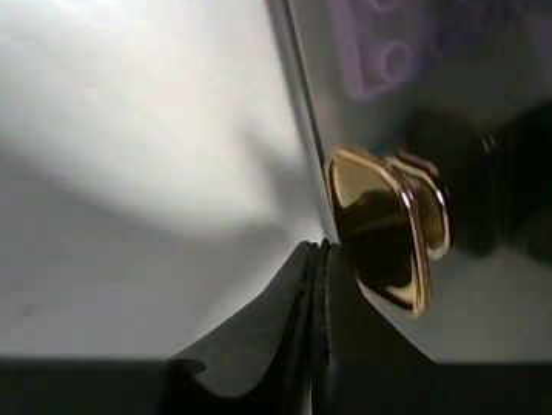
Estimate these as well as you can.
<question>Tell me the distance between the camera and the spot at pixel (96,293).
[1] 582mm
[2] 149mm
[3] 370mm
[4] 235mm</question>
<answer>2</answer>
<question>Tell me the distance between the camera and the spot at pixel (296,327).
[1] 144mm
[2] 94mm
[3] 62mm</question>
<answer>2</answer>
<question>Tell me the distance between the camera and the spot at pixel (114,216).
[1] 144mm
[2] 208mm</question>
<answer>1</answer>
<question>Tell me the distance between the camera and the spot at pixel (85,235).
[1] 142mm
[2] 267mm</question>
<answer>1</answer>
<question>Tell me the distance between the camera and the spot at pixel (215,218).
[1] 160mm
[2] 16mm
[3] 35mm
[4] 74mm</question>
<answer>1</answer>
